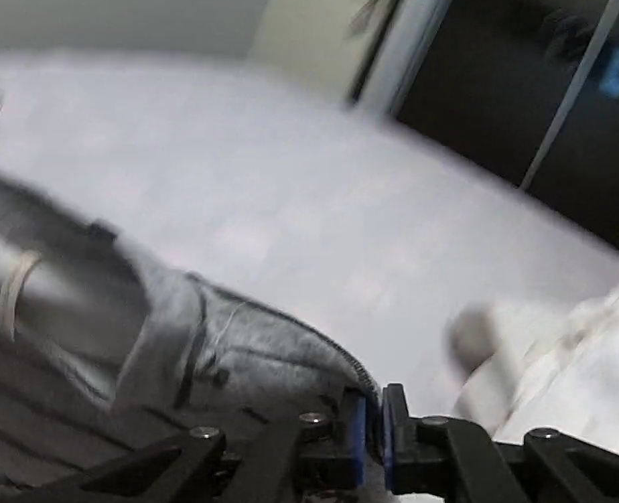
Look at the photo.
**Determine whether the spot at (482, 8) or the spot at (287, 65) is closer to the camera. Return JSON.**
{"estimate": "spot at (482, 8)"}

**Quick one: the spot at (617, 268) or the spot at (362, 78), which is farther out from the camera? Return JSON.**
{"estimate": "spot at (362, 78)"}

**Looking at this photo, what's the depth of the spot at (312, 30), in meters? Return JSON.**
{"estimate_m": 2.59}

